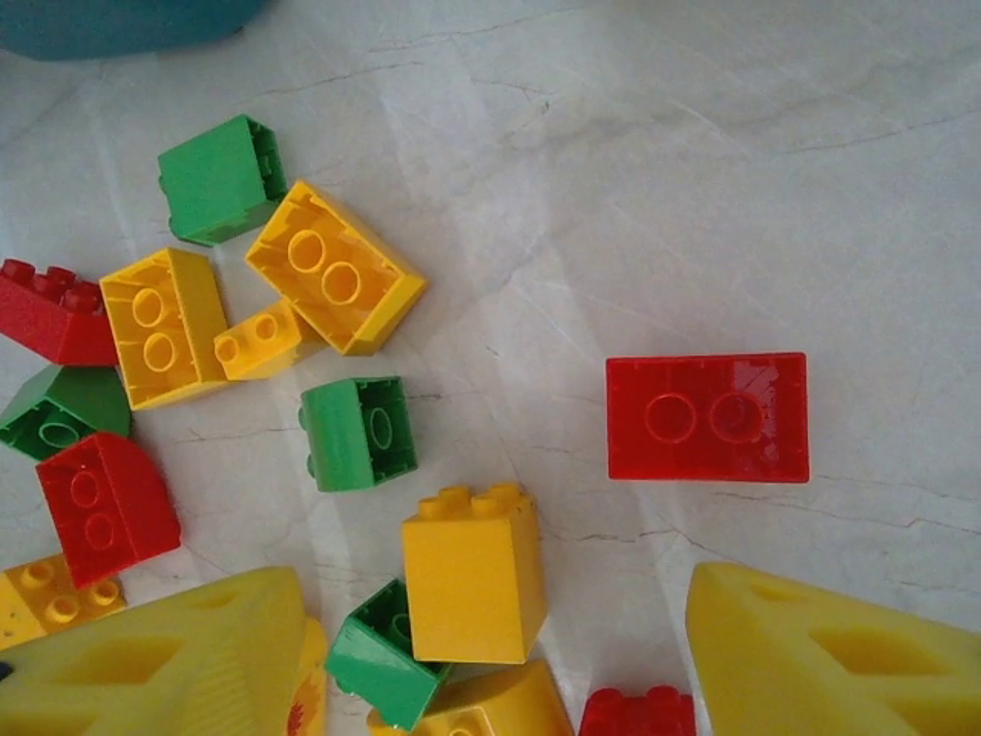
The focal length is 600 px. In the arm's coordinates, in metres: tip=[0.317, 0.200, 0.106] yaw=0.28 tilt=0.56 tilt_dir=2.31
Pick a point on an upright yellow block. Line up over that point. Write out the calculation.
Upright yellow block: at (475, 571)
Where the gripper would land: (575, 496)
Gap right in the picture ≈ -0.023 m
Gap up in the picture ≈ -0.015 m
Picture right, in the arm's axes = (cos(yaw), sin(yaw)) = (cos(0.28), sin(0.28)) = (0.961, 0.276)
Picture up, in the arm's axes = (-sin(yaw), cos(yaw)) = (-0.276, 0.961)
Move = gap right × picture right + gap up × picture up = -0.023 × (0.961, 0.276) + (-0.015) × (-0.276, 0.961) = (-0.018, -0.021) m
Target = tip + move = (0.317, 0.200) + (-0.018, -0.021) = (0.299, 0.179) m
Length of the move = √((-0.018)² + (-0.021)²) = 0.028 m
Lined up before the move (within 0.02 m)? 0.028 ≥ 0.02, so no
